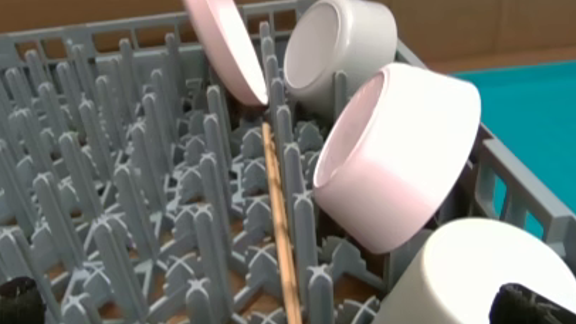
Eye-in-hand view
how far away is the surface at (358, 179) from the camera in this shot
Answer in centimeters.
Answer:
24.4 cm from the camera.
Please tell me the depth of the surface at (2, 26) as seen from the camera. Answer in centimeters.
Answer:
Looks like 55.8 cm.
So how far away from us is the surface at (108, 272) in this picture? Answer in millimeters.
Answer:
Maybe 261 mm.
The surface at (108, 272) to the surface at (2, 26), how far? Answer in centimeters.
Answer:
Around 46.0 cm, point to point.
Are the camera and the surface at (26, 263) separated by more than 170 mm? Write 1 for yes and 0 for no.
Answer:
1
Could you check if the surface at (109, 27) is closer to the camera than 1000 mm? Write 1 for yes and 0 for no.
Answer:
1
